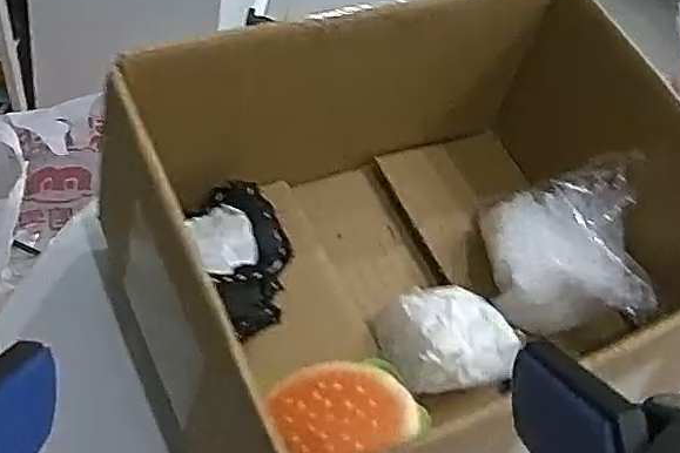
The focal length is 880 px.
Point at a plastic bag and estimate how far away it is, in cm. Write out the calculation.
Location: (566, 272)
Opposite edges: (554, 179), (579, 326)
Size in pixels = √((579 − 554)² + (326 − 179)²) = 149 px
True size ≈ 6.0 cm
Depth = focal length × true size ÷ size in pixels = 880 × 6.0 ÷ 149 = 35.4 cm
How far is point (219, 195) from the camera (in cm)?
35.0
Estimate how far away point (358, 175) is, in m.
0.39
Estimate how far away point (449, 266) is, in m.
0.36
